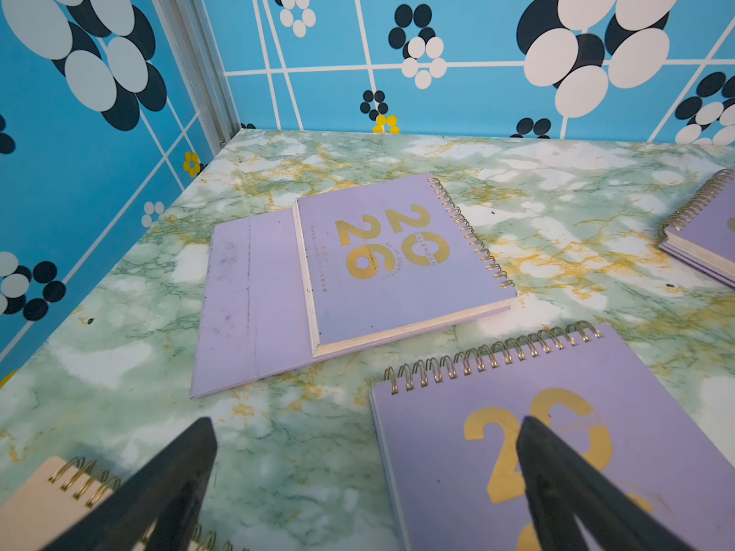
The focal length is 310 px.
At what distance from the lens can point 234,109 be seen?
44.1cm

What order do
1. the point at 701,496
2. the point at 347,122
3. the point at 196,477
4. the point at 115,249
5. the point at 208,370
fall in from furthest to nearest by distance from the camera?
the point at 347,122 > the point at 115,249 > the point at 208,370 > the point at 701,496 > the point at 196,477

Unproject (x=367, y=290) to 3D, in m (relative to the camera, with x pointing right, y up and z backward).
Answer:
(0.000, -0.010, -0.228)

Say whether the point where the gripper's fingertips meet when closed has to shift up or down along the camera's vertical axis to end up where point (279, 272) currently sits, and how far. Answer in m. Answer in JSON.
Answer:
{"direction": "up", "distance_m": 0.048}

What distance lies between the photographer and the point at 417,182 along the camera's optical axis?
307 millimetres

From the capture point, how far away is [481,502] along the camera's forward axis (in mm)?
150

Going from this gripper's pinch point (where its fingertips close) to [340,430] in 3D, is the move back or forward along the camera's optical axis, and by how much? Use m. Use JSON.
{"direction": "forward", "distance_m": 0.078}

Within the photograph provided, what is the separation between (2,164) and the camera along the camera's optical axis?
217 millimetres

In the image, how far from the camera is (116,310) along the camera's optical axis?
0.781 ft

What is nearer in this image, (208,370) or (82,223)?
(208,370)

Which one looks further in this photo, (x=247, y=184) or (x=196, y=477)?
(x=247, y=184)

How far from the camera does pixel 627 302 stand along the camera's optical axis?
0.728ft

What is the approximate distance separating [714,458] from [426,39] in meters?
0.411

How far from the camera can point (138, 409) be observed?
18.9 centimetres

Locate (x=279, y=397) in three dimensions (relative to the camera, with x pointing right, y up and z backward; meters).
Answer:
(-0.052, -0.068, -0.187)

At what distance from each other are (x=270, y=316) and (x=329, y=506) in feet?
0.375

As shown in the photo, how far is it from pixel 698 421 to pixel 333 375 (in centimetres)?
20.0

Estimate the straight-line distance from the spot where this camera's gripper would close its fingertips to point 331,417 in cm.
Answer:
8.9

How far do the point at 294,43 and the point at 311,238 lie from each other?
271mm

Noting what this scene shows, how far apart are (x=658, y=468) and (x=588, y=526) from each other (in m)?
0.125

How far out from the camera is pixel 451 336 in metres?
0.209

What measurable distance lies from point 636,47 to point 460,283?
35.7 centimetres

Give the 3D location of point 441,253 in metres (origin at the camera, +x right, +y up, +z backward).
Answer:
(0.058, 0.017, -0.245)

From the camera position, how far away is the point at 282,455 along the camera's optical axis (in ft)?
0.554

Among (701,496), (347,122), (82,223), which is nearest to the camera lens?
(701,496)

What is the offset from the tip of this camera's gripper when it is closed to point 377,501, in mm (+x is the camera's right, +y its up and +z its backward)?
(7, -57, -57)

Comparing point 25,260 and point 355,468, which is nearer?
point 355,468
